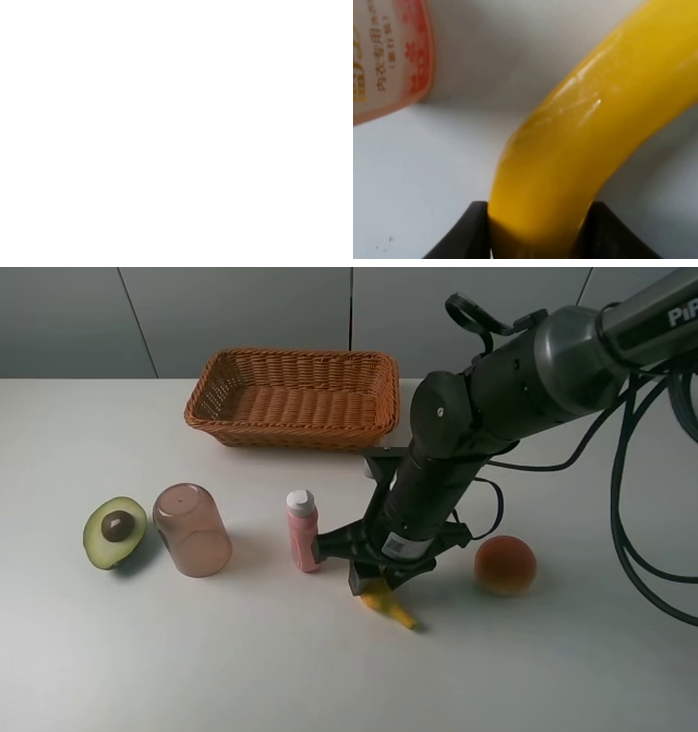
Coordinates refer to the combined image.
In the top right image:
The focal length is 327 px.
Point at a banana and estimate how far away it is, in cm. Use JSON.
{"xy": [579, 140], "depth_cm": 9.3}
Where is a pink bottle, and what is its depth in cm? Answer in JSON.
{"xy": [390, 54], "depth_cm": 10.0}
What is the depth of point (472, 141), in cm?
13.3
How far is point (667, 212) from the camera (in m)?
0.13
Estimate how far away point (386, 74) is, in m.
0.10
